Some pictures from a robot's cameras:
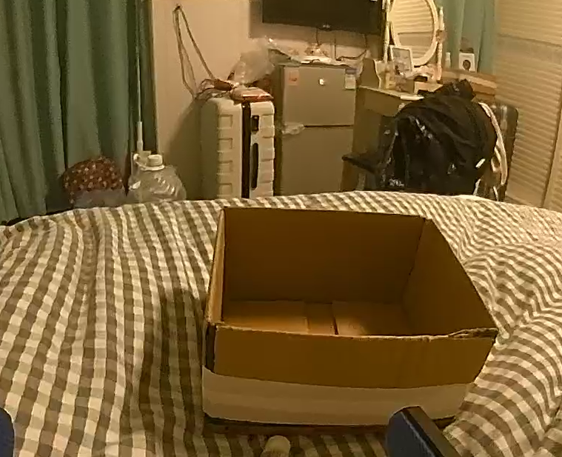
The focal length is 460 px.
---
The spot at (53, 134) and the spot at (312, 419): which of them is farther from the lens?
The spot at (53, 134)
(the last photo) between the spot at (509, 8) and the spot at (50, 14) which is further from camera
The spot at (509, 8)
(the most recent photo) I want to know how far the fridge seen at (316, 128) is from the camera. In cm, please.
Around 219 cm
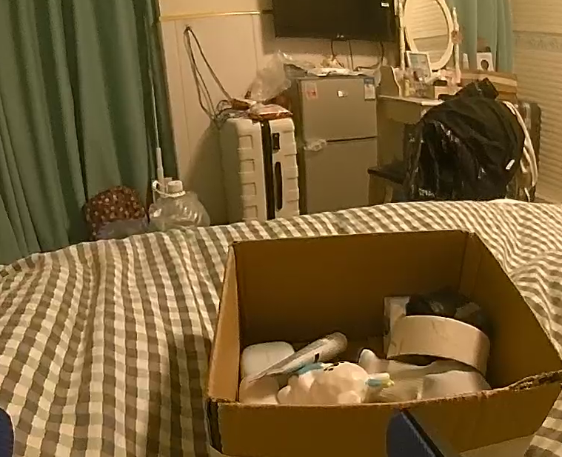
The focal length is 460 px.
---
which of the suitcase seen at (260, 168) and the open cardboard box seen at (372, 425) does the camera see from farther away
The suitcase
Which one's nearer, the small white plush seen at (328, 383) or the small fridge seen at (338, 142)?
The small white plush
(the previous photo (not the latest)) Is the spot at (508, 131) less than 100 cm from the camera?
Nope
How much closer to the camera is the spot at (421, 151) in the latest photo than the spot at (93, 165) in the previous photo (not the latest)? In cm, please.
66 cm
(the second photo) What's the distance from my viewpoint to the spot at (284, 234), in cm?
Around 59 cm
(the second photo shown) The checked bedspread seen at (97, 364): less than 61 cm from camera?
Yep
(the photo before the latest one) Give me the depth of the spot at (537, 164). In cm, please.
Around 265 cm
